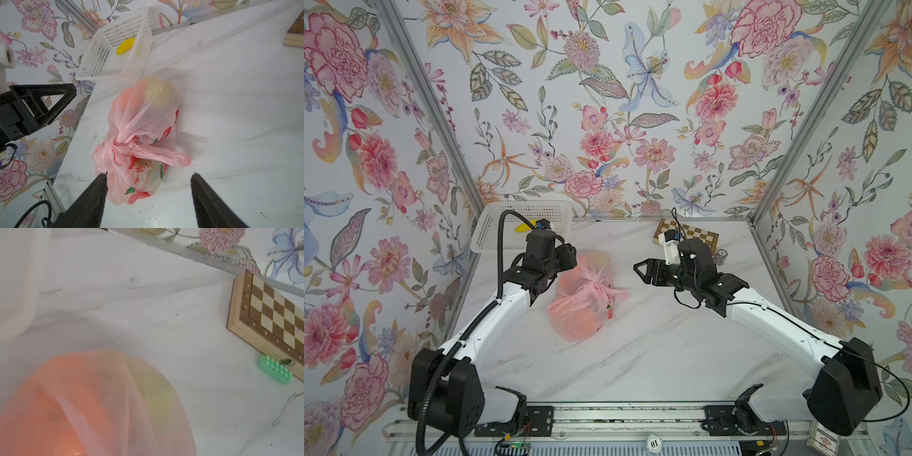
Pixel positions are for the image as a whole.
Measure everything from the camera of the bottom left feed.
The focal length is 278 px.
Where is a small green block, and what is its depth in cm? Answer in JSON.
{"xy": [274, 369], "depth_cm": 45.7}
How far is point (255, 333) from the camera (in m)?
0.451
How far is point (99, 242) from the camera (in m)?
0.427
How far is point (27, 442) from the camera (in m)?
0.192
